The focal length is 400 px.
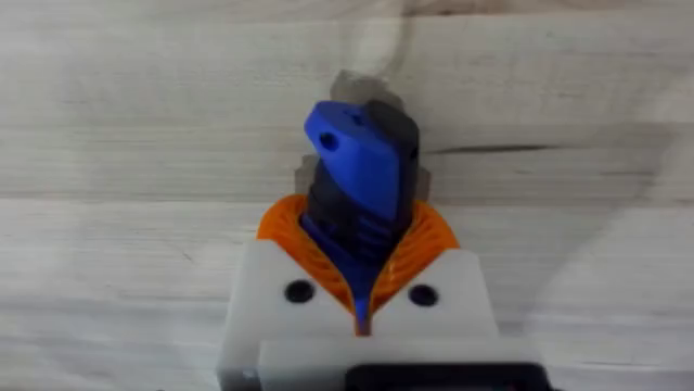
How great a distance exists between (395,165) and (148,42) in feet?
0.38

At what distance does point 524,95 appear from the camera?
169mm

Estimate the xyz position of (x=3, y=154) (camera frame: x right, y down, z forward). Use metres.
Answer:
(-0.189, -0.019, 0.215)

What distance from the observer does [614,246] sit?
21.7 centimetres

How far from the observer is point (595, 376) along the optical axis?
28.2 cm

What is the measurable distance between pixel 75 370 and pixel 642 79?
0.45 m

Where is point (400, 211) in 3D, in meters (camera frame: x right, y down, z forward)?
(0.021, 0.009, 0.168)

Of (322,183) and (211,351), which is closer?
(322,183)

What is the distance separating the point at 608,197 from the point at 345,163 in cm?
13.7

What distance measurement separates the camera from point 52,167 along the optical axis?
0.22 meters

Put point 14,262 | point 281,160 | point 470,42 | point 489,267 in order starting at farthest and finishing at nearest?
point 14,262 → point 489,267 → point 281,160 → point 470,42

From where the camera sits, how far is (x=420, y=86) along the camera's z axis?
0.560 feet

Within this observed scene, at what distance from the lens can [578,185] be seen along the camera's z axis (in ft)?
0.64

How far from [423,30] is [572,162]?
0.10 meters

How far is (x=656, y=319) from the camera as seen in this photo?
0.809ft

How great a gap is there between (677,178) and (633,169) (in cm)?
2.2

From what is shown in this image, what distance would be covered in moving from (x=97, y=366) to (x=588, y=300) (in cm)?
38.2

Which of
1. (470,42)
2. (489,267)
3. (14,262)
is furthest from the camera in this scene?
(14,262)

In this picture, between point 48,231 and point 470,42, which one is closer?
point 470,42

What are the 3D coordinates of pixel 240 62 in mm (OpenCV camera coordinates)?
(-48, -55, 170)

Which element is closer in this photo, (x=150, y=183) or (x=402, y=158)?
(x=402, y=158)

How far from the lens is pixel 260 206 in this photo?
222 millimetres

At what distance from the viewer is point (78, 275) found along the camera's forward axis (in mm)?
273
